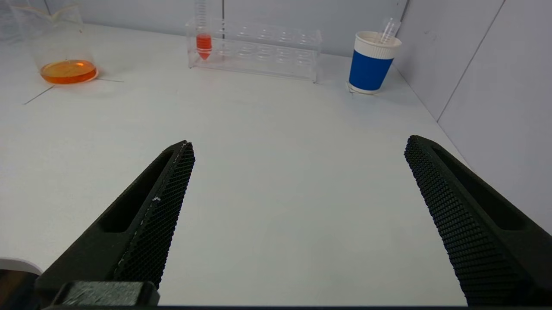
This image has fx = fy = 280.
Prompt: Between the spot at pixel <284, 219> and the spot at pixel <510, 186>, how far is it in mm? A rough figure will do.
Response: 251mm

Prompt: Give me the range from the camera to the spot at pixel <284, 219>. In mm, please. A rough figure will do.
Response: 265mm

Prompt: What's the spatial distance between the spot at pixel <398, 295> and the spot at pixel <174, 279> in mm? A rough figure will do.
Response: 174mm

Prompt: What's the camera depth reading for the spot at pixel <353, 248> in mm? A rough figure will do.
Response: 249mm

Prompt: Give me the range from the camera to the spot at pixel <398, 295>. In mm, please. A rough figure will do.
Response: 219mm

